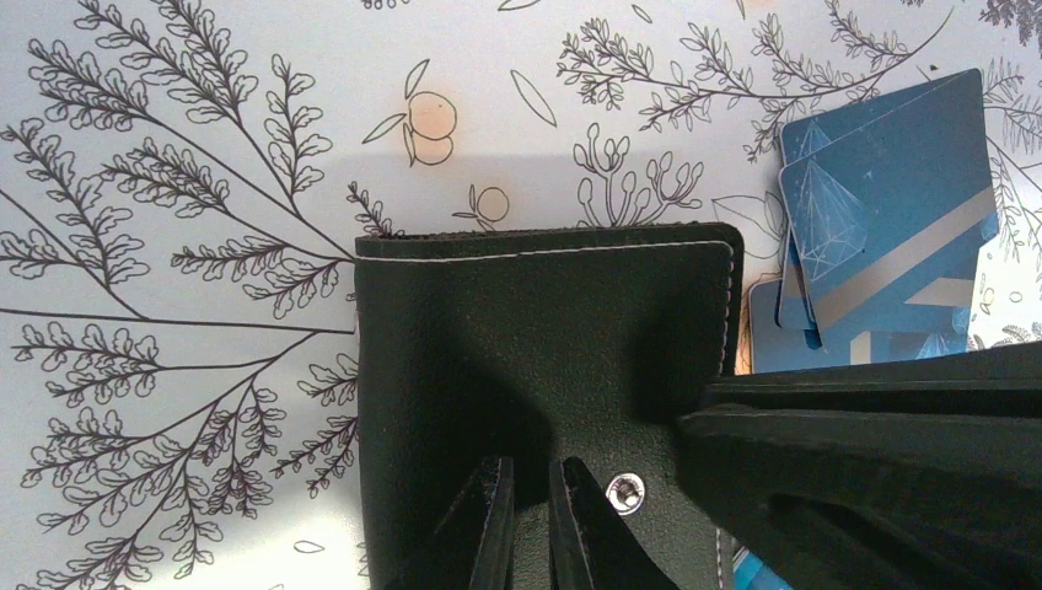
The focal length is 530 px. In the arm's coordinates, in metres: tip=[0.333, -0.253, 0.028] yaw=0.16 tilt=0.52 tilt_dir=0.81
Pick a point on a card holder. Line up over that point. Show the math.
Card holder: pixel (552, 337)
Where the gripper would land: (529, 481)
Error right in the image ~ 0.004 m
Error up in the image ~ 0.027 m
Image right, in the arm's axes = (cos(yaw), sin(yaw)) = (cos(0.16), sin(0.16)) = (0.987, 0.159)
Image up, in the arm's axes = (-sin(yaw), cos(yaw)) = (-0.159, 0.987)
Move = error right * image right + error up * image up = 0.004 * (0.987, 0.159) + 0.027 * (-0.159, 0.987) = (0.000, 0.027) m
Target = tip + move = (0.333, -0.253) + (0.000, 0.027) = (0.333, -0.226) m
Length of the move = sqrt(0.000**2 + 0.027**2) = 0.027 m
Already lined up (within 0.02 m)? 0.027 >= 0.02, so no
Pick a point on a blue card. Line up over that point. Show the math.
Blue card: pixel (887, 196)
Where the gripper would land: (529, 481)
Error right in the image ~ 0.119 m
Error up in the image ~ 0.053 m
Image right, in the arm's axes = (cos(yaw), sin(yaw)) = (cos(0.16), sin(0.16)) = (0.987, 0.159)
Image up, in the arm's axes = (-sin(yaw), cos(yaw)) = (-0.159, 0.987)
Move = error right * image right + error up * image up = 0.119 * (0.987, 0.159) + 0.053 * (-0.159, 0.987) = (0.109, 0.071) m
Target = tip + move = (0.333, -0.253) + (0.109, 0.071) = (0.442, -0.182) m
Length of the move = sqrt(0.109**2 + 0.071**2) = 0.130 m
Already lined up (within 0.02 m)? 0.130 >= 0.02, so no
